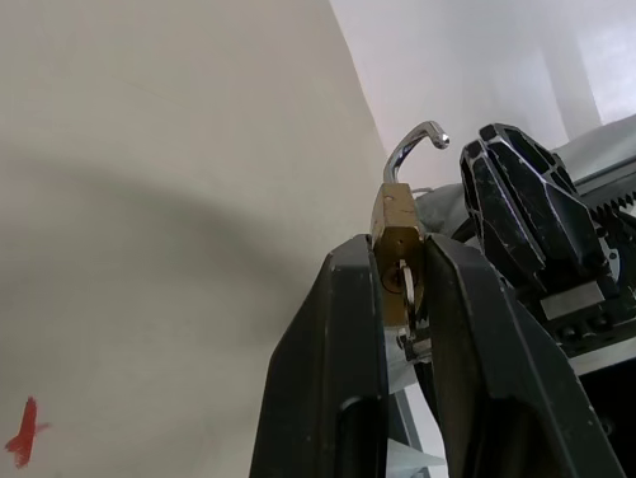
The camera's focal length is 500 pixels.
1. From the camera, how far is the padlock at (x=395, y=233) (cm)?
Roughly 10.0 centimetres from the viewpoint.
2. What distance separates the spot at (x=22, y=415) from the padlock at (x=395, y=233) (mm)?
I'd say 134 millimetres.
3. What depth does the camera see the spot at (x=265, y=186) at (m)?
The depth is 0.336 metres.
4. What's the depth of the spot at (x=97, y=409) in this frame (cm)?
Around 18.3 centimetres.
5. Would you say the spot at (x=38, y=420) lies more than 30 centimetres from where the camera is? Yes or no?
no
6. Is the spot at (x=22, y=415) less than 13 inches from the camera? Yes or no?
yes
